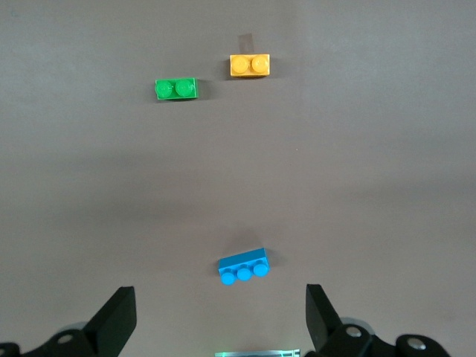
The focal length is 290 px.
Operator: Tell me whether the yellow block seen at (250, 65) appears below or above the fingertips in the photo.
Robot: above
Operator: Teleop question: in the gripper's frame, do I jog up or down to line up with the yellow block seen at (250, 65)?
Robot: up
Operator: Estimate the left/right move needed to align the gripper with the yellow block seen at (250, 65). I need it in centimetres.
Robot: 2.5 centimetres to the right
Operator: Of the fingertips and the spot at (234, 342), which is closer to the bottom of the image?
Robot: the spot at (234, 342)
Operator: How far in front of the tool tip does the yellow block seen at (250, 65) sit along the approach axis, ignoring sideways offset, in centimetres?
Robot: approximately 31.1 centimetres
